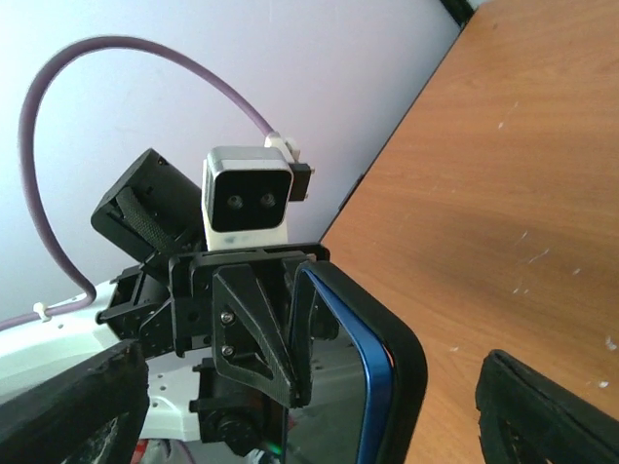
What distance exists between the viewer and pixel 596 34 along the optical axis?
1.525 feet

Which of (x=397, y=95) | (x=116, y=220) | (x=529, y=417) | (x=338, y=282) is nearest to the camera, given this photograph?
(x=529, y=417)

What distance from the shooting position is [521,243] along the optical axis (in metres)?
0.392

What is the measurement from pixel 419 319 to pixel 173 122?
48.3cm

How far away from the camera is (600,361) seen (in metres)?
0.290

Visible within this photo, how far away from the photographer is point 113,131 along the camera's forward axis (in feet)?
1.932

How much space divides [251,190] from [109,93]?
0.500 metres

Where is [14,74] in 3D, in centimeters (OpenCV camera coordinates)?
(-41.1, -21.9, 52.3)

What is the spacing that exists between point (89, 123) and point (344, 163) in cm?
44.8

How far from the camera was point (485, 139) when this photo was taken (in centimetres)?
51.0

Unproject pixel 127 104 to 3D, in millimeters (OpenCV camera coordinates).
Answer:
(-283, -198, 587)

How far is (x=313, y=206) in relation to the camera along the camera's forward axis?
2.526ft

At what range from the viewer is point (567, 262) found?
34.6 centimetres

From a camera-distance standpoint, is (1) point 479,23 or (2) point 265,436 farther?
(1) point 479,23

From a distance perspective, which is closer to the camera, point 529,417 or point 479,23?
point 529,417

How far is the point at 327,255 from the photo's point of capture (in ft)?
0.837

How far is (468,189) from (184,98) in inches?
17.99
